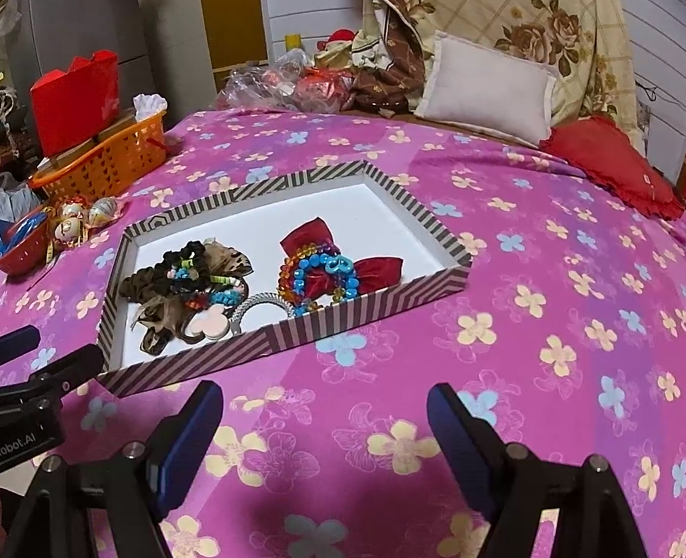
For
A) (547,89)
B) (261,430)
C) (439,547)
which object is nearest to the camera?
(439,547)

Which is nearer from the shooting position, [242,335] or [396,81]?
[242,335]

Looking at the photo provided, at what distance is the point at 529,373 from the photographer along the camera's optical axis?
216 millimetres

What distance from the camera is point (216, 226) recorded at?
1.210 feet

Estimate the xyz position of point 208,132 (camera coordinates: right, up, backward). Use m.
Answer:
(-0.331, 0.377, -0.682)

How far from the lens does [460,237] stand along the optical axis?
34.5cm

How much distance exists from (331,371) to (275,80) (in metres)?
1.031

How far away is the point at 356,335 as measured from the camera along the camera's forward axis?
251mm

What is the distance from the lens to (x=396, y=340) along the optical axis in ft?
0.805

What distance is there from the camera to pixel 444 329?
0.252 metres

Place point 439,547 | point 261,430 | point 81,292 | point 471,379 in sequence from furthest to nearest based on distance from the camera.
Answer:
point 81,292 > point 471,379 > point 261,430 > point 439,547

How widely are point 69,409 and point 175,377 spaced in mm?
129

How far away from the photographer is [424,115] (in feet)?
2.705

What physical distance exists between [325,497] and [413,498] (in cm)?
5.5

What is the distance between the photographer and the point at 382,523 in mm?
145

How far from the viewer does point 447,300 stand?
27.5 centimetres

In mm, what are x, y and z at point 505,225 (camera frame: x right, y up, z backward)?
(211, 71, -365)

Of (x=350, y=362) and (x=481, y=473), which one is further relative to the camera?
(x=350, y=362)

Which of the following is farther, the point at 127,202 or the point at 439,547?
the point at 127,202

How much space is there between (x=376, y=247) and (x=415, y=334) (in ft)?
0.372

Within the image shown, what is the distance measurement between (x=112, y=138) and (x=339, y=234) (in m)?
0.489

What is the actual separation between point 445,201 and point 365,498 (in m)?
0.365

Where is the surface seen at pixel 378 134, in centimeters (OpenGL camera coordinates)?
(7.7, 30.1, -60.2)
